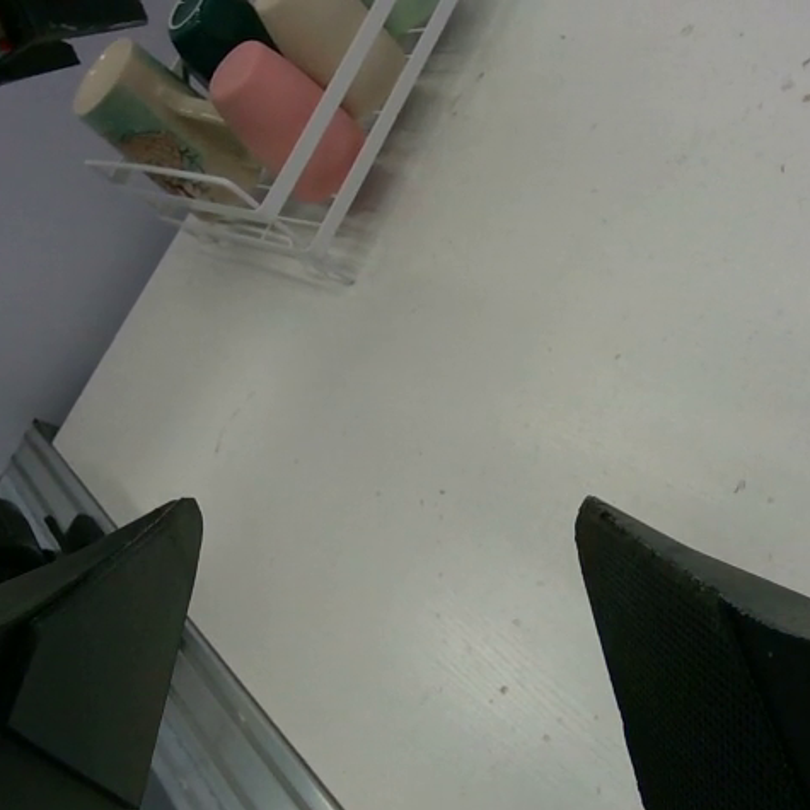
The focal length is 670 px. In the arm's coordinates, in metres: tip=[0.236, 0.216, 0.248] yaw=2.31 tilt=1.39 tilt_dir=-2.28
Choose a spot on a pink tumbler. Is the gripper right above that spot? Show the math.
Pink tumbler: at (283, 111)
Where the gripper would land: (668, 638)
Gap right in the image: about -0.162 m
Gap up in the image: about 0.355 m
Image right, in the arm's axes = (cos(yaw), sin(yaw)) = (cos(2.31), sin(2.31)) = (-0.674, 0.739)
Image up, in the arm's axes = (-sin(yaw), cos(yaw)) = (-0.739, -0.674)
Move = gap right * image right + gap up * image up = -0.162 * (-0.674, 0.739) + 0.355 * (-0.739, -0.674) = (-0.153, -0.359) m
Goal = tip + move = (0.236, 0.216) + (-0.153, -0.359) = (0.083, -0.143) m
Distance to move = sqrt((-0.153)^2 + (-0.359)^2) = 0.390 m
Lined up (within 0.02 m)? 0.390 >= 0.02, so no
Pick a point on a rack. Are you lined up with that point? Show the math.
Rack: at (309, 256)
Where the gripper would land: (668, 638)
Gap right in the image: about -0.195 m
Gap up in the image: about 0.290 m
Image right, in the arm's axes = (cos(yaw), sin(yaw)) = (cos(2.31), sin(2.31)) = (-0.674, 0.739)
Image up, in the arm's axes = (-sin(yaw), cos(yaw)) = (-0.739, -0.674)
Move = gap right * image right + gap up * image up = -0.195 * (-0.674, 0.739) + 0.290 * (-0.739, -0.674) = (-0.083, -0.340) m
Goal = tip + move = (0.236, 0.216) + (-0.083, -0.340) = (0.153, -0.124) m
Distance to move = sqrt((-0.083)^2 + (-0.340)^2) = 0.350 m
Lined up (within 0.02 m)? 0.350 >= 0.02, so no
